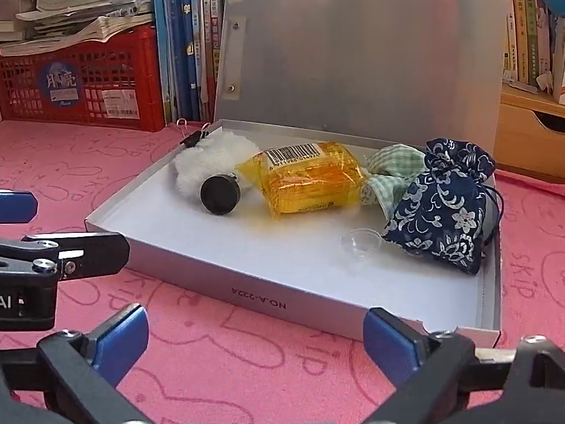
Question: The yellow packet — how wide is it in reality?
Answer: ~56 mm

Question: How much length does the yellow packet have?
Answer: ~94 mm

Question: Say the depth of the blue floral pouch.
Answer: ~282 mm

Question: Distance of the yellow packet from the lens?
Answer: ~336 mm

